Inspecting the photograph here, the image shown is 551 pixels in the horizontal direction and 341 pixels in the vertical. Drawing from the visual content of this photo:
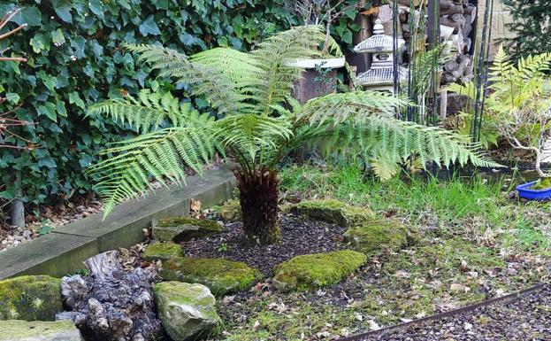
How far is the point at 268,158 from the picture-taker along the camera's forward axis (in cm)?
278

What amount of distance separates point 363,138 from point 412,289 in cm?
66

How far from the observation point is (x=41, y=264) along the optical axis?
2609 millimetres

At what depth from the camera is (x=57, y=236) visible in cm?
295

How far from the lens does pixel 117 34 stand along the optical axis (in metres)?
3.53

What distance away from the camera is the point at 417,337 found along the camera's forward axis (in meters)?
2.11

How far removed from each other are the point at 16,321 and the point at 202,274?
0.78 m

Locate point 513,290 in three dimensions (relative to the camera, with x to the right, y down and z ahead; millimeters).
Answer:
(978, 494, 2455)

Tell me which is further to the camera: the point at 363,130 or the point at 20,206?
the point at 20,206

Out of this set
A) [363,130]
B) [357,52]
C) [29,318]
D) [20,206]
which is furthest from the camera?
[357,52]

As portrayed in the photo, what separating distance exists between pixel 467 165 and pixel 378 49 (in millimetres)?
1379

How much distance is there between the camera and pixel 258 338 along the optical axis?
7.01 feet

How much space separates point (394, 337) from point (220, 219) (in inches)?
63.3

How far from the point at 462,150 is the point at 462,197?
1100mm

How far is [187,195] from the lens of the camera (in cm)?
364

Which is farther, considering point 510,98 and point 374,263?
point 510,98

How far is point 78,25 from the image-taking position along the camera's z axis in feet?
10.6

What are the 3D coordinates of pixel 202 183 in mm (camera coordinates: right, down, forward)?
(-470, 86, 3873)

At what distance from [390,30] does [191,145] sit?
3865 millimetres

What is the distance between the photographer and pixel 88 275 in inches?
100

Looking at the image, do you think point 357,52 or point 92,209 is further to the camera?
point 357,52

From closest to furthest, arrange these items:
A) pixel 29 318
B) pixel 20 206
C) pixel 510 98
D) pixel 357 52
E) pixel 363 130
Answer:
pixel 29 318, pixel 363 130, pixel 20 206, pixel 510 98, pixel 357 52

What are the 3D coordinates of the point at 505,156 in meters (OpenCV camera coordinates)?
(1.89, -0.12, 4.92)
